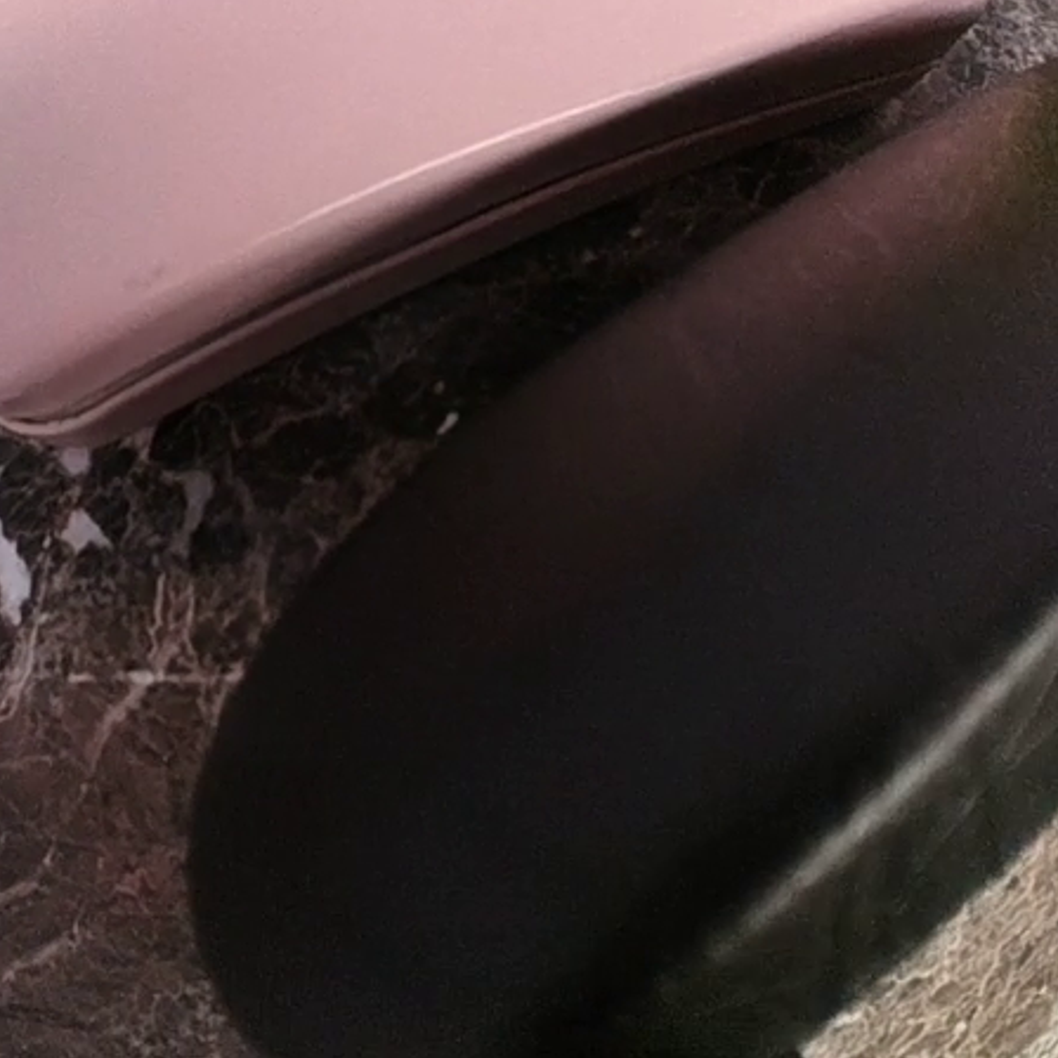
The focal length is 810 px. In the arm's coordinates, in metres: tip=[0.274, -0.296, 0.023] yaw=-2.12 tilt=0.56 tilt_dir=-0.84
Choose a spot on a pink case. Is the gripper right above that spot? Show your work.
Pink case: pixel (159, 152)
Spot straight below the gripper: (534, 897)
Gap right in the image ≈ -0.043 m
Gap up in the image ≈ 0.090 m
Image right, in the arm's axes = (cos(yaw), sin(yaw)) = (cos(-2.12), sin(-2.12)) = (-0.522, -0.853)
Image up, in the arm's axes = (-sin(yaw), cos(yaw)) = (0.853, -0.522)
Move = gap right × image right + gap up × image up = -0.043 × (-0.522, -0.853) + 0.090 × (0.853, -0.522) = (0.099, -0.010) m
Target = tip + move = (0.274, -0.296) + (0.099, -0.010) = (0.373, -0.306) m
Length of the move = √(0.099² + (-0.010)²) = 0.100 m
Lined up (within 0.02 m)? 0.100 ≥ 0.02, so no
